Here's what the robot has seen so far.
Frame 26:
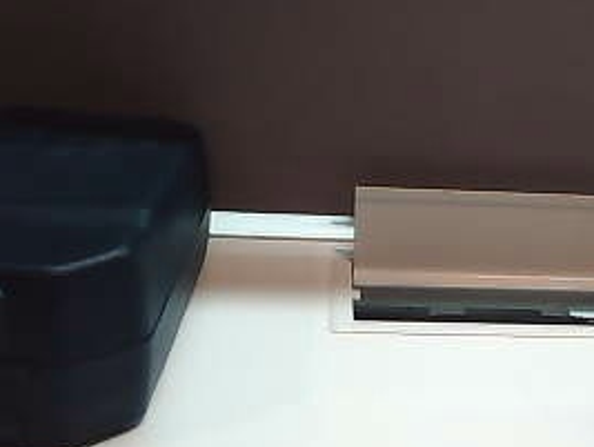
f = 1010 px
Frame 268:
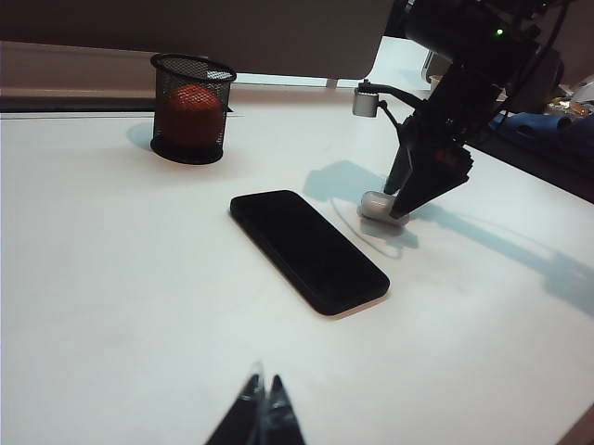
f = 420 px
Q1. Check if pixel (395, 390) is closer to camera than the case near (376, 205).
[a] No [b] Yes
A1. [b]

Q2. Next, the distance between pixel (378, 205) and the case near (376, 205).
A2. 1 mm

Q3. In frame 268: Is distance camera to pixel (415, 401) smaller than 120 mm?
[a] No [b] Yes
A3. [a]

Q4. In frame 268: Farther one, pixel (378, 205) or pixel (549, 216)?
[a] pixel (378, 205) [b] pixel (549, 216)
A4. [b]

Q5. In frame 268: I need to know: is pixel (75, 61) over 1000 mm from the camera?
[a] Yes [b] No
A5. [b]

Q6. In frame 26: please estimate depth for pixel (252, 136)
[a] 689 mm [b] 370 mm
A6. [a]

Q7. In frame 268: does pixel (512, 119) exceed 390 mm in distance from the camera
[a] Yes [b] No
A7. [a]

